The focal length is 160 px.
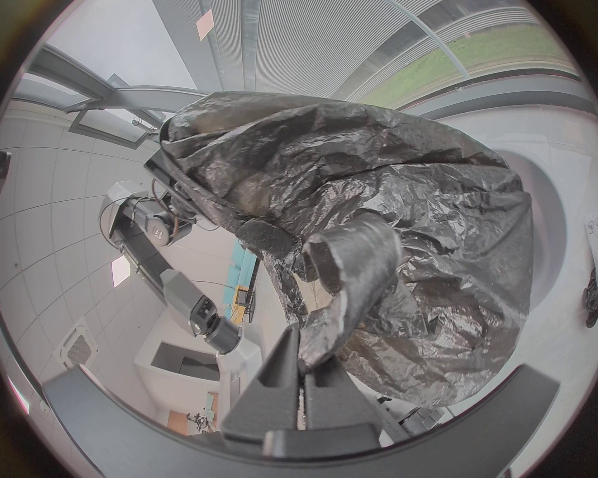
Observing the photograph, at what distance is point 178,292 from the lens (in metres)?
0.306

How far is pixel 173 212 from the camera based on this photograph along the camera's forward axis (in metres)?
0.213

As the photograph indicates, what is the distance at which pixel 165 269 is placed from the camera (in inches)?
12.54

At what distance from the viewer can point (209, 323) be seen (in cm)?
33.5

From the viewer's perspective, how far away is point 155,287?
0.286 meters

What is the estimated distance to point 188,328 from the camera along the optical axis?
0.304 meters

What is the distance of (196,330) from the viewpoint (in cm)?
31.2

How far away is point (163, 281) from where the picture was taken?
0.959 ft
